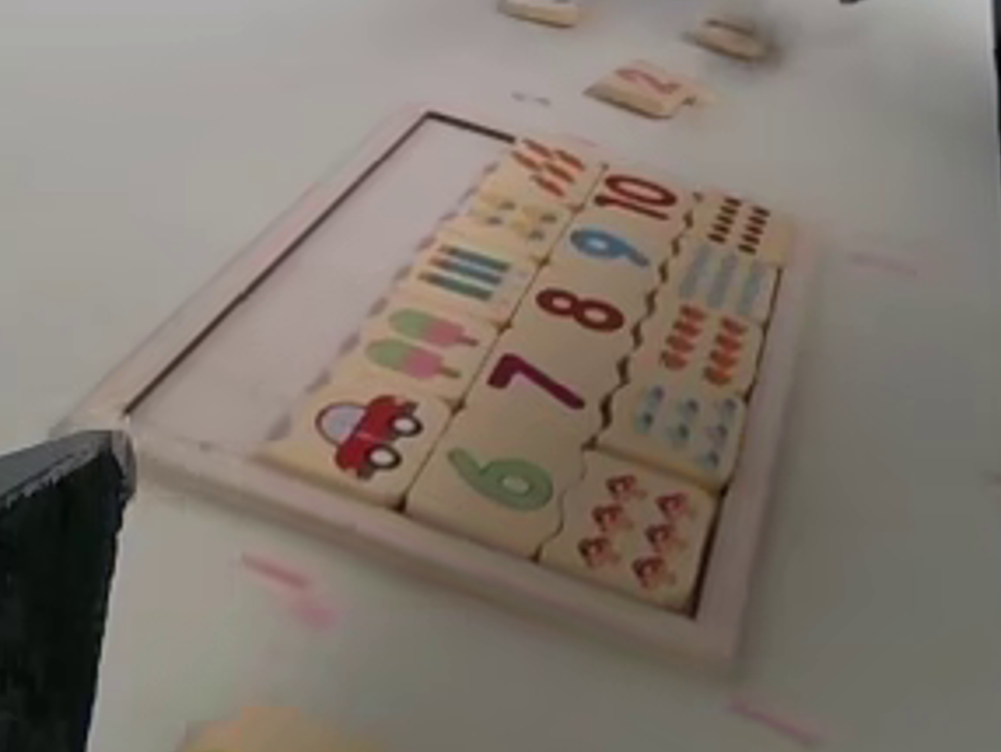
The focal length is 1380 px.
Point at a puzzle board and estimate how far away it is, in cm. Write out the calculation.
Location: (502, 362)
Edges: (224, 271), (774, 449)
Span in the image = sqrt((774 - 224)**2 + (449 - 271)**2) = 578 px
Real span ~ 12.8 cm
Depth = focal length * real span / span in the image = 1380 * 12.8 / 578 = 30.6 cm
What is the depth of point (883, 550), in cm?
28.1
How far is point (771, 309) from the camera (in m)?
0.35
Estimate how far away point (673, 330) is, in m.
0.33
